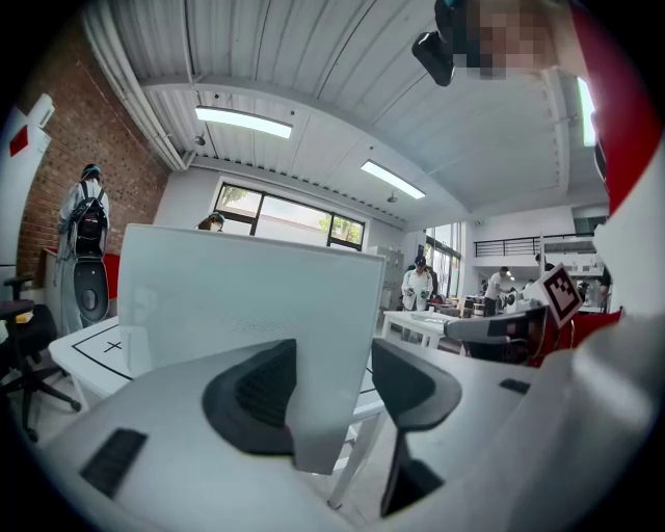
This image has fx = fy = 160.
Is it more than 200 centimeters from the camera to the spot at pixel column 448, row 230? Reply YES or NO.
YES.
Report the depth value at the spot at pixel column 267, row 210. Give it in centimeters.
302.7 centimeters.
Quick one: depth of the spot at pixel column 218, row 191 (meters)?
2.480 meters.
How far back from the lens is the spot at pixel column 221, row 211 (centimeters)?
261.1 centimeters.
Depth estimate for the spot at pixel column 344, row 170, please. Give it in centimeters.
252.3 centimeters.
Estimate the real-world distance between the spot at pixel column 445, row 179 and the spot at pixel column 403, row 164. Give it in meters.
0.780 meters.
